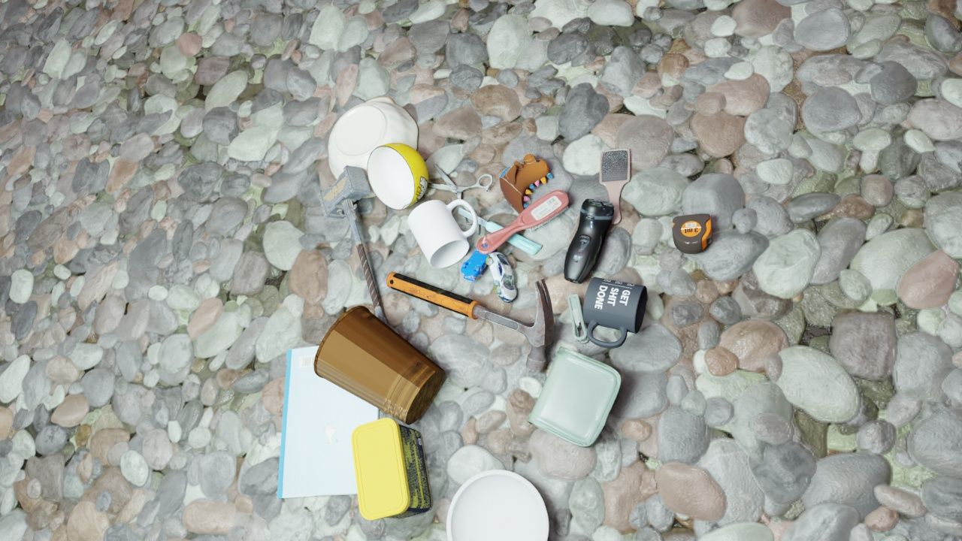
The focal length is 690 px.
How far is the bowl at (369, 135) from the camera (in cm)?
129.5
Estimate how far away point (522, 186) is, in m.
1.125
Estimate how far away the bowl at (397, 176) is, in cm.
122.0
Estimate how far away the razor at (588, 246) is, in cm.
107.6
